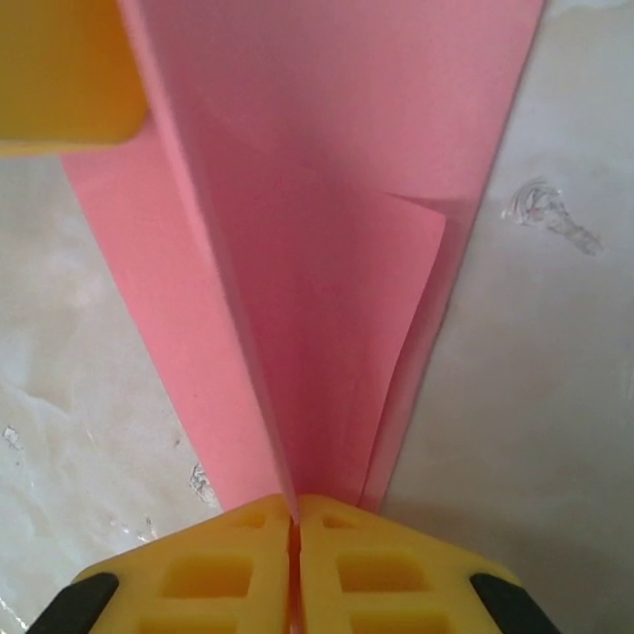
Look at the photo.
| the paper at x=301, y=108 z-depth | 8 cm |
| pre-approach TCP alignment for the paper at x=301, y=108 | right by 0 cm, up by 7 cm |
